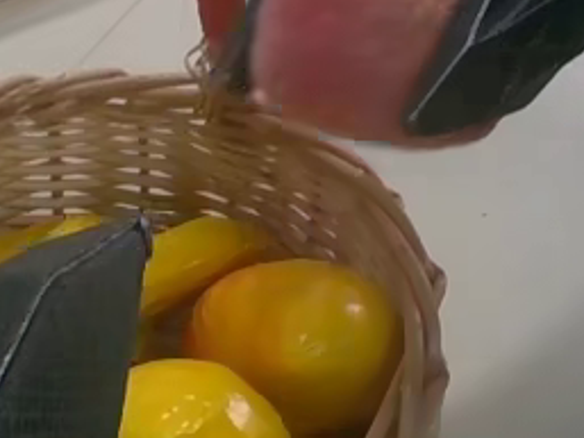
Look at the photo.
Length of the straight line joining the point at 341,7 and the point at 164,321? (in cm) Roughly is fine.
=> Just about 16 cm.
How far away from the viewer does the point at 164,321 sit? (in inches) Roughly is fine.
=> I'd say 12 in.
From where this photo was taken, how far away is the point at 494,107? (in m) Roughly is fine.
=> About 0.16 m from the camera.
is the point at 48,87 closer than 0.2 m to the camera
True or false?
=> False
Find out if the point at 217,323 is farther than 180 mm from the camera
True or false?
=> True
